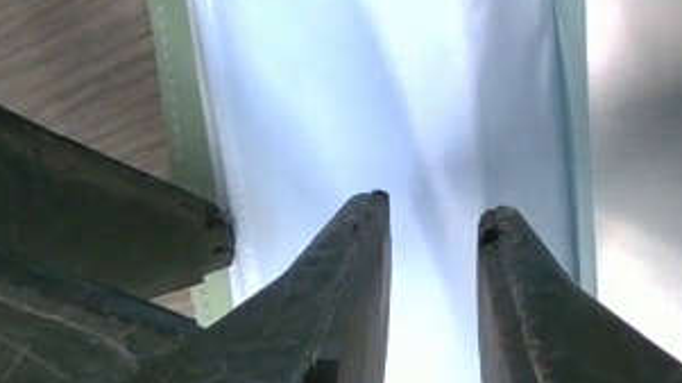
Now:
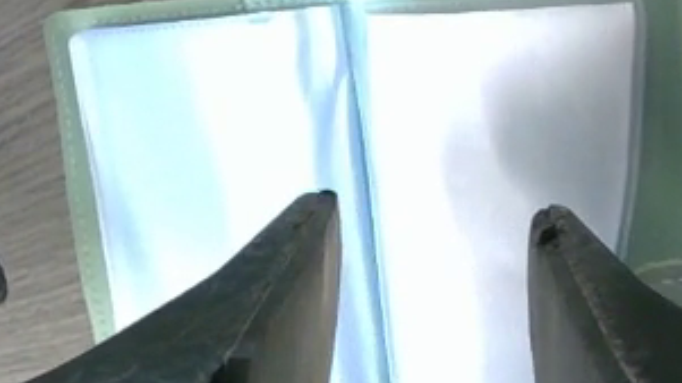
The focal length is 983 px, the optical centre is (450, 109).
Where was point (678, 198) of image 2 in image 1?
out of view
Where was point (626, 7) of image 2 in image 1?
out of view
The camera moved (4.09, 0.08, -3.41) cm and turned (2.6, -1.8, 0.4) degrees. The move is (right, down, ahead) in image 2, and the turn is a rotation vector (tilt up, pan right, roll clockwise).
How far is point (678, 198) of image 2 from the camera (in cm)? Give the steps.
In image 1: out of view, so can't triangulate
Depth ≈ 15.5 cm
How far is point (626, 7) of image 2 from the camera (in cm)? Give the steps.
In image 1: out of view, so can't triangulate
Depth ≈ 15.0 cm
